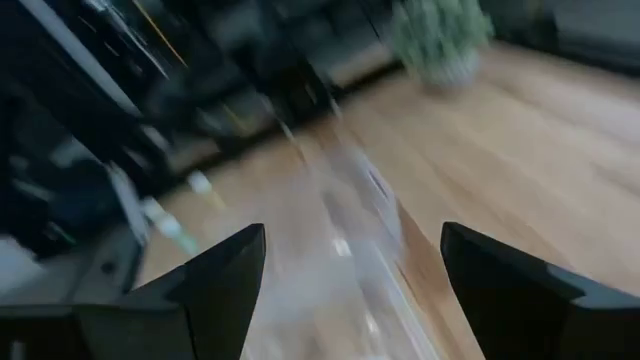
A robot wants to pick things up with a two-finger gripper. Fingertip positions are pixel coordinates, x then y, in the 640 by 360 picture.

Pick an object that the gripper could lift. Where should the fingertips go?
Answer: [[167, 245], [190, 224]]

